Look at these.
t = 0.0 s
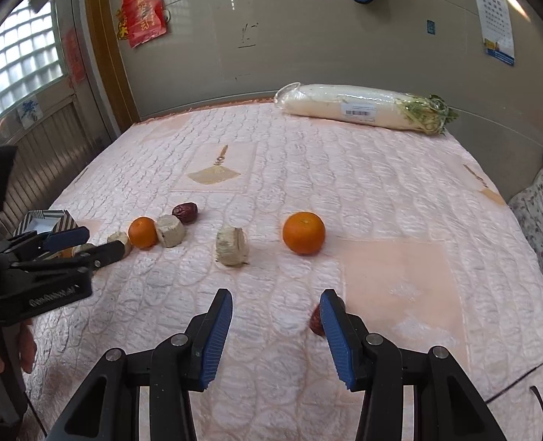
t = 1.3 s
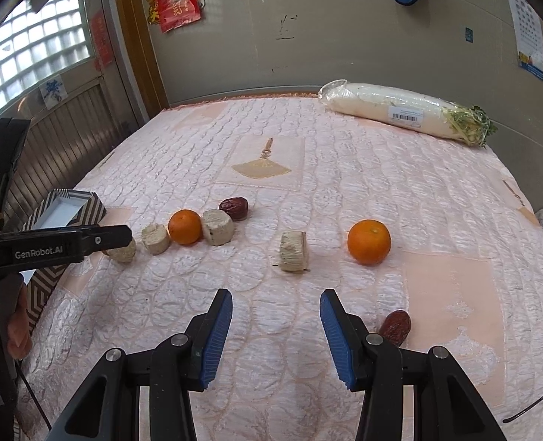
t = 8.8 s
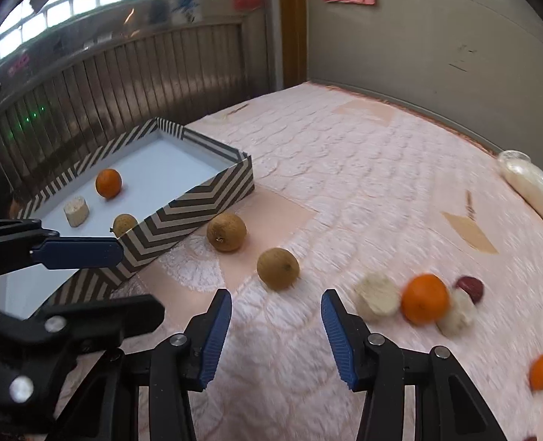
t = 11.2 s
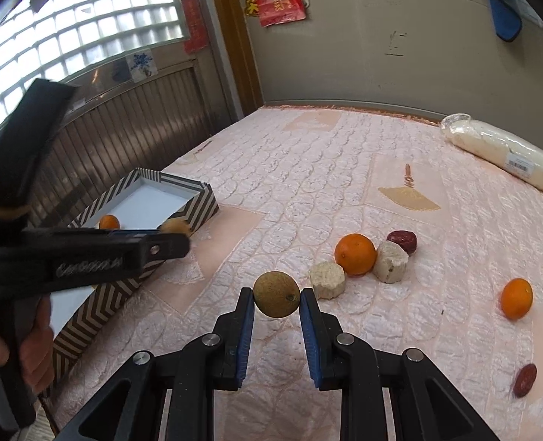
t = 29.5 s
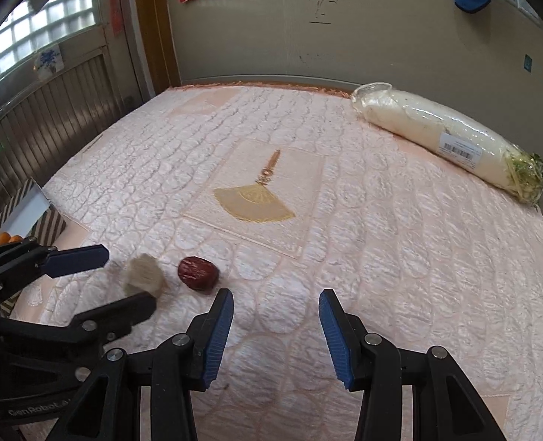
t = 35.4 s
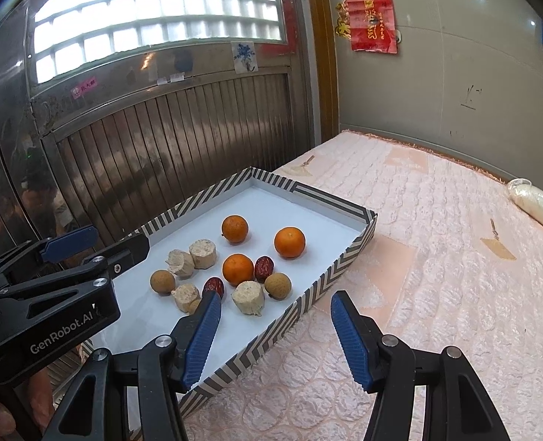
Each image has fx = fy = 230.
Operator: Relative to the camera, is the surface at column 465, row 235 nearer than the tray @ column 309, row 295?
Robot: Nope.
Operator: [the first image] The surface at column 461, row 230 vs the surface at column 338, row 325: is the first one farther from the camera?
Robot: Yep.
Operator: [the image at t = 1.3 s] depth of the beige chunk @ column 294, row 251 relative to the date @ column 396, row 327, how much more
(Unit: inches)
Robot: 1.5
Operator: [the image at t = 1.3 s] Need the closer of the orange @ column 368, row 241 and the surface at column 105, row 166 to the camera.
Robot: orange @ column 368, row 241
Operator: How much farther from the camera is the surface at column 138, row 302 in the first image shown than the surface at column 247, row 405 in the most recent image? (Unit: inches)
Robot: 1.3
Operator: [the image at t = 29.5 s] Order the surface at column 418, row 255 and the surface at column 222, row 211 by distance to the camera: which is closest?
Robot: surface at column 418, row 255
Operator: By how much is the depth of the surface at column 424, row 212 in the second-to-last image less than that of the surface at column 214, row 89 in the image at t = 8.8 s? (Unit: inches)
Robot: 12.9
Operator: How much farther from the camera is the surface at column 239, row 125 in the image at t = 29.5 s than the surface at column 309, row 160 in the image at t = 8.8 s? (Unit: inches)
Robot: 2.0
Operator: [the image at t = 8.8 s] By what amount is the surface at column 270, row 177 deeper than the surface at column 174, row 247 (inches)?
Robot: 2.2
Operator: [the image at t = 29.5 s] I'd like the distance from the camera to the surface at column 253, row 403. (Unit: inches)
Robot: 3.7
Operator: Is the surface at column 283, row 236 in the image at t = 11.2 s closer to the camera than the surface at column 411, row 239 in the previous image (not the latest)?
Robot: Nope.
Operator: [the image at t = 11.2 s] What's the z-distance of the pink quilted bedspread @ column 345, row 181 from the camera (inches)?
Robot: 10.7
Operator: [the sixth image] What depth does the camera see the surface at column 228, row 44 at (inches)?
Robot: 15.7
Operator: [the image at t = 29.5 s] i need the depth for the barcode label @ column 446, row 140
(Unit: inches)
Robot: 8.3
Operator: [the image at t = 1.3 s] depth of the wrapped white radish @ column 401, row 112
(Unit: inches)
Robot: 12.0
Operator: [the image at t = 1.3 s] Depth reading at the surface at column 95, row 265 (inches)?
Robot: 7.9
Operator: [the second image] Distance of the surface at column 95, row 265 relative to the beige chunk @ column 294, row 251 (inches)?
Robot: 8.6
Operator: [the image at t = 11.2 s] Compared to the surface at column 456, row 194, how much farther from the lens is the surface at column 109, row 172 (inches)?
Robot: 8.6
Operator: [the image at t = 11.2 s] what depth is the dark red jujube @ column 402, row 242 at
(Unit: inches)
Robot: 6.6
